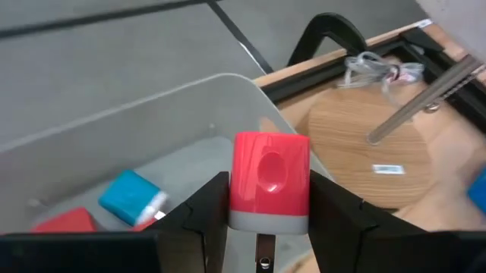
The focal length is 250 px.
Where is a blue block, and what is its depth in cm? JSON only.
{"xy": [130, 192], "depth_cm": 18.3}
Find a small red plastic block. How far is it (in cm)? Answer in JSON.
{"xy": [73, 221], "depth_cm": 14.9}
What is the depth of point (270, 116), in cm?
20.0
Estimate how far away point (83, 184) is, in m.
0.192
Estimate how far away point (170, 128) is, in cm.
20.6
